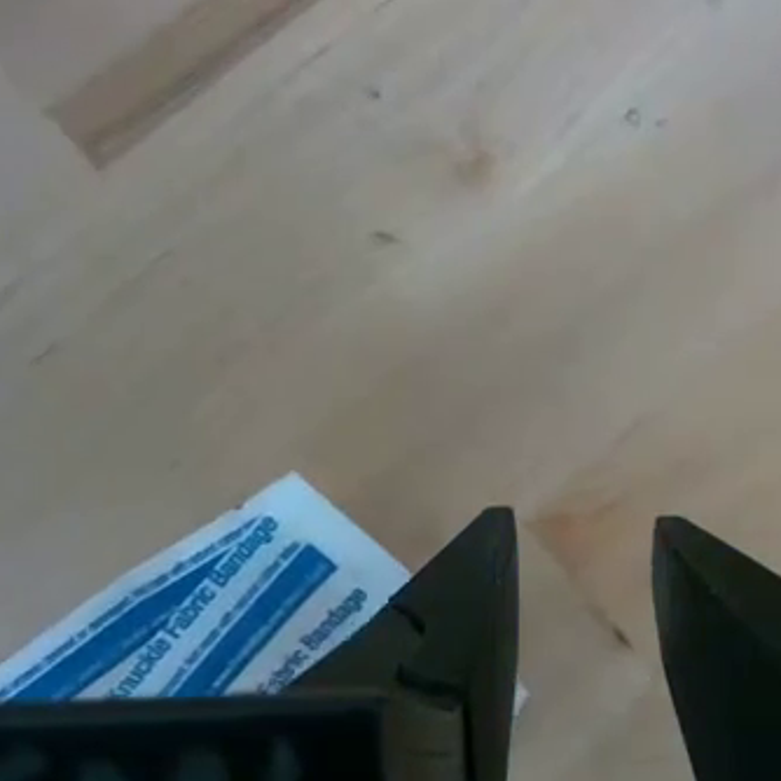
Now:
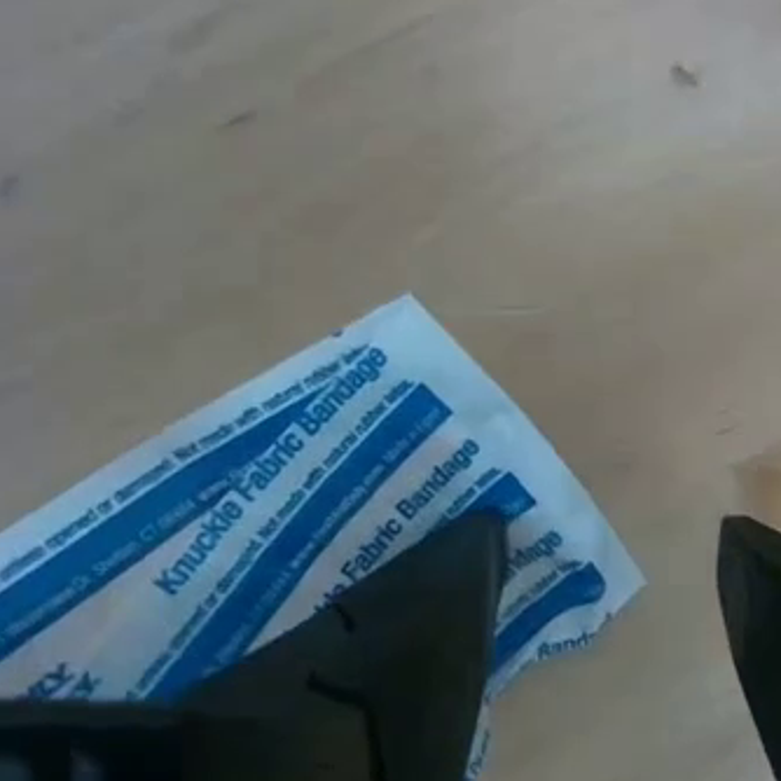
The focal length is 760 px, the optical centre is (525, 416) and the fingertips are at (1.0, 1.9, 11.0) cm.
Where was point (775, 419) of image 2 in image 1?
[551, 469]
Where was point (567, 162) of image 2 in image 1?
[312, 319]
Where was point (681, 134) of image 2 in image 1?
[397, 279]
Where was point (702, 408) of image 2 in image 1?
[485, 477]
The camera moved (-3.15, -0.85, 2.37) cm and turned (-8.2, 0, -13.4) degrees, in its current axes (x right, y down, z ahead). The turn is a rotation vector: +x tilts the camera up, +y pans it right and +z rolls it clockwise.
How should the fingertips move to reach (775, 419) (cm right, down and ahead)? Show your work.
Same point in image 1: (551, 469)
Lens distortion: small
With the camera's turn undone = (551, 469) rotated by (8.2, 0, 13.4) degrees = (551, 366)
Parallax in x = 551 - 775 = -224 px
Pixels from centre = 551 - 525 = 26 px
Depth = (focal length * move right - pixels from centre * move ahead) / parallax = (760 * (-3.15) - 26 * 2.37) / (-224) = (-2394 - 61.62) / (-224) = -2455.62 / (-224) = 11.0 cm
Right of the camera = (x - centre x) * depth / focal length = (775 - 525) * 11.0 / 760 = 3.6 cm
Down from the camera = (y - centre y) * depth / focal length = (419 - 416) * 11.0 / 760 = 0.0 cm
From the fingertips = (right, down, depth) - fingertips = (3.6, 0.0, 11.0) - (1.0, 1.9, 11.0) = (2.6, -1.9, 0.0) cm
Would closing now pinch that exact spot? maybe
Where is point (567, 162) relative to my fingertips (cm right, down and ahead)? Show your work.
Same point in image 1: (312, 319)
Lens distortion: small
With the camera's turn undone = (312, 319) rotated by (8.2, 0, 13.4) degrees = (347, 158)
Parallax in x = 347 - 567 = -220 px
Pixels from centre = 347 - 525 = -178 px
Depth = (focal length * move right - pixels from centre * move ahead) / parallax = (760 * (-3.15) - (-178) * 2.37) / (-220) = (-2394 - (-421.86)) / (-220) = -1972.14 / (-220) = 9.0 cm
Right of the camera = (x - centre x) * depth / focal length = (567 - 525) * 9.0 / 760 = 0.5 cm
Down from the camera = (y - centre y) * depth / focal length = (162 - 416) * 9.0 / 760 = -3.0 cm
From the fingertips = (right, down, depth) - fingertips = (0.5, -3.0, 9.0) - (1.0, 1.9, 11.0) = (-0.5, -4.9, -2.0) cm
Would closing now pinch that exact spot? no
